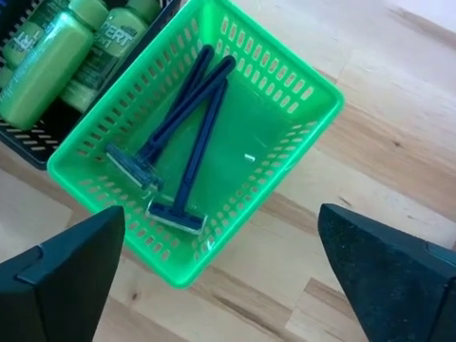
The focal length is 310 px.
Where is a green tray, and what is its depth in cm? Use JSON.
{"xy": [282, 104], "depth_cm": 23.5}
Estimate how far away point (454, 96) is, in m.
0.24
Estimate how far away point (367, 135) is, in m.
0.24
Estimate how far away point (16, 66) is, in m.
0.22
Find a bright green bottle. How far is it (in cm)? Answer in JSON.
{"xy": [46, 70], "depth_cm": 20.1}
